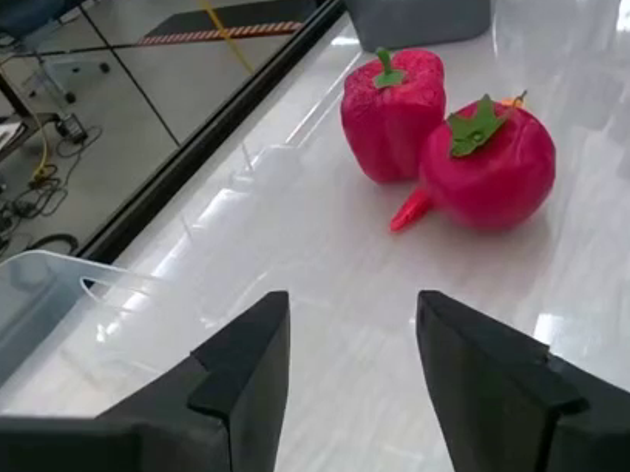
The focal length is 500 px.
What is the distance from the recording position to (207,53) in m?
3.377

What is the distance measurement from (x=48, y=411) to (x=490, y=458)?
303 millimetres

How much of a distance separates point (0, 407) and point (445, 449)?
0.274m

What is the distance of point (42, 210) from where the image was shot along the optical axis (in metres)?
2.546

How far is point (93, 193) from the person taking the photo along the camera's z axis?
2.514m

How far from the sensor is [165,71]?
3376mm

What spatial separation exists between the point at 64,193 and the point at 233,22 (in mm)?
1849

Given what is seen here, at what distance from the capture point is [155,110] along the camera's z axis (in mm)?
2890

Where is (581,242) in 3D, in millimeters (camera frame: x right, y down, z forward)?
(145, 4, 273)

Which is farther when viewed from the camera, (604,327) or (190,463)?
(604,327)

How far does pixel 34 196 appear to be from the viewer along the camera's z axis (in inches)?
106.02

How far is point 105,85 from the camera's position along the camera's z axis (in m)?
3.610

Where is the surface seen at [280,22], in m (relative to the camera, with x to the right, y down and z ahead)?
(-0.235, -1.441, 3.358)

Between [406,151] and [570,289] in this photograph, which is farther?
[406,151]

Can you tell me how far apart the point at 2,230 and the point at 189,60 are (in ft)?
5.341

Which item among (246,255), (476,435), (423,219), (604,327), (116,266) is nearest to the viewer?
(476,435)

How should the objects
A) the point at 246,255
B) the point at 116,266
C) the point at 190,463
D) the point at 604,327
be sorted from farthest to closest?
the point at 116,266
the point at 246,255
the point at 604,327
the point at 190,463

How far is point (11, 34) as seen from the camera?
3.277m

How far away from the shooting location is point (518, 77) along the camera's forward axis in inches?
15.96

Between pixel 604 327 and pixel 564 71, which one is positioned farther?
pixel 564 71

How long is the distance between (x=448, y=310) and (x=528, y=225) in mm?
224

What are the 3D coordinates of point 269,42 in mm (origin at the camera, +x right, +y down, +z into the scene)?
(-288, -1220, 3141)

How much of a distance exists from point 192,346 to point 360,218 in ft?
0.451
